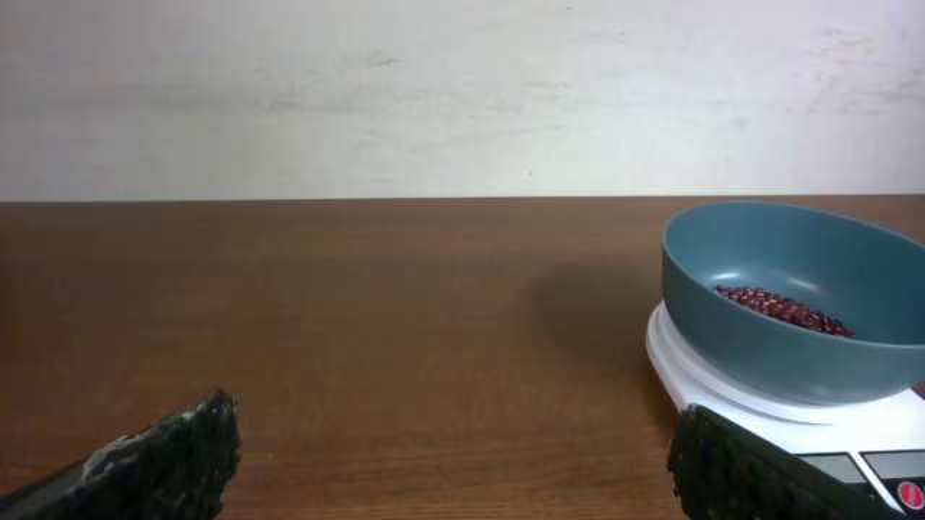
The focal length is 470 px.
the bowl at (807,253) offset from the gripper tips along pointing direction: 24.8 cm.
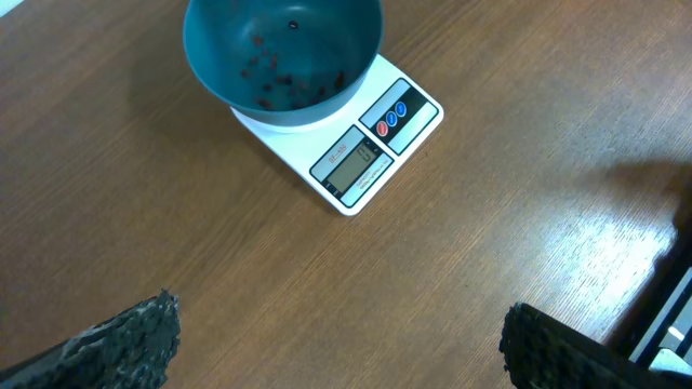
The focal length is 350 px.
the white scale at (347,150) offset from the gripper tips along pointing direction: 26.3 cm.
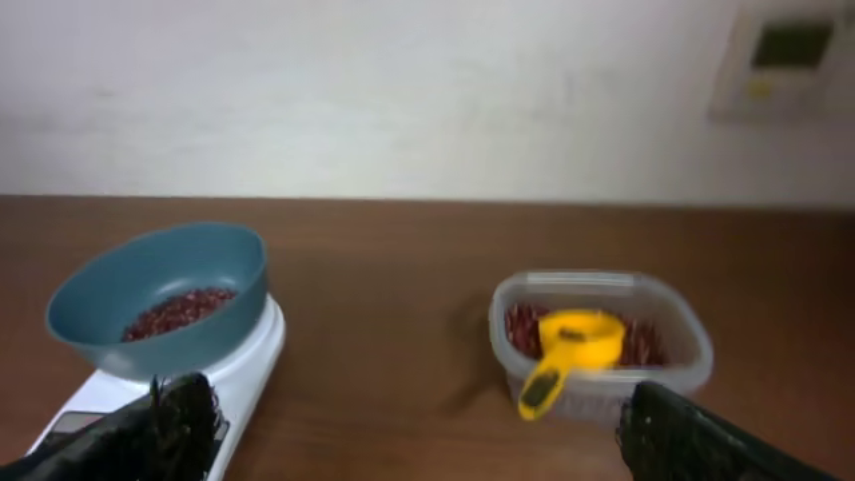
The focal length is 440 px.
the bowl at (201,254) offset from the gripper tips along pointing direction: 32.2 cm.
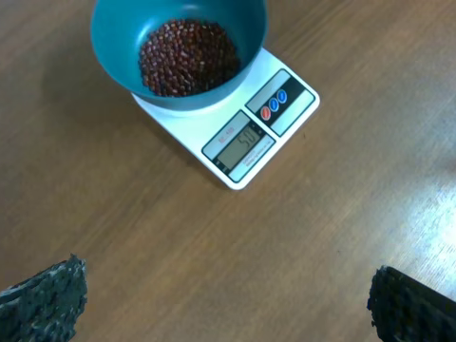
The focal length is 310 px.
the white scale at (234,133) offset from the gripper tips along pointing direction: 26.2 cm.
